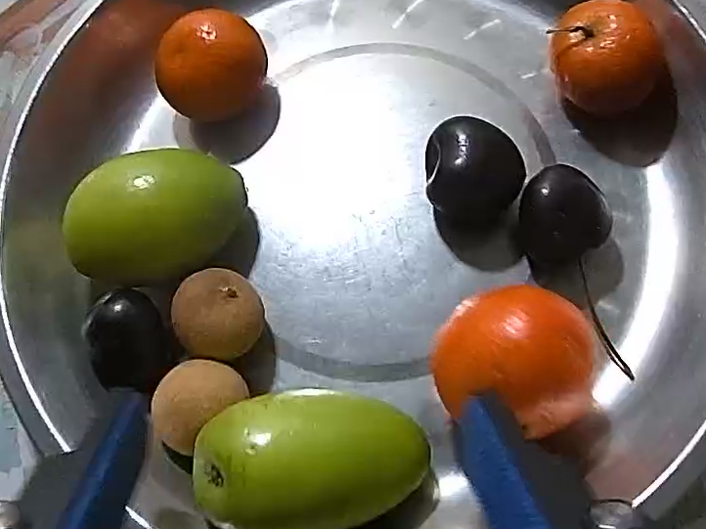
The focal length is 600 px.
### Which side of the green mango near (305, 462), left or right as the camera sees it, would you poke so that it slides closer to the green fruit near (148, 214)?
right

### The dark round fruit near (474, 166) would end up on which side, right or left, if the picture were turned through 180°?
left

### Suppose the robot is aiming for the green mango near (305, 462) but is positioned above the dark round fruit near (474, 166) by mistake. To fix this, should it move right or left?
left

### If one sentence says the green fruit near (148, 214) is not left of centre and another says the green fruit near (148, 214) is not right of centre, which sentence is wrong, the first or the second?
the first

